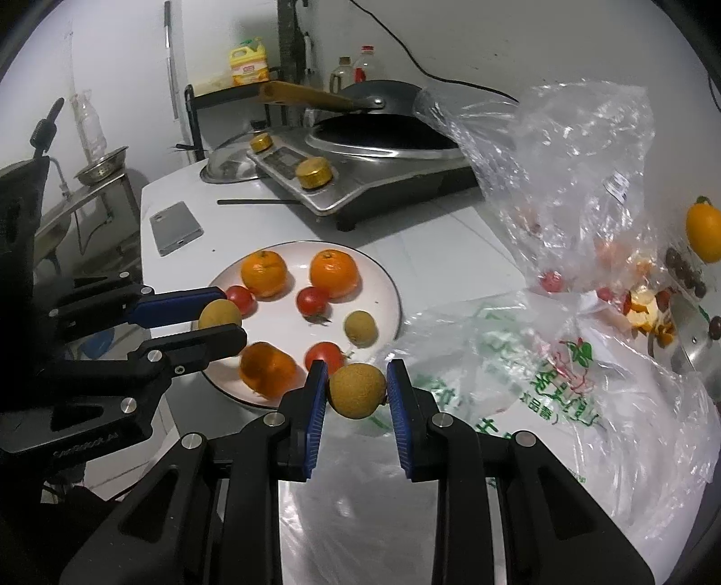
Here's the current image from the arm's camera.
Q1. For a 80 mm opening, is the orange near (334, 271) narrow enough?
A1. yes

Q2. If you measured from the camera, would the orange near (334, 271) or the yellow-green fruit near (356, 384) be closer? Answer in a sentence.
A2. The yellow-green fruit is closer.

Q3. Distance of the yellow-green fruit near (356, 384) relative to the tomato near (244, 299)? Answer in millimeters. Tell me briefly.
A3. Approximately 163 mm.

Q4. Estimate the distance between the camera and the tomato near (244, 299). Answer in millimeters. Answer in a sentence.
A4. It's 232 mm away.

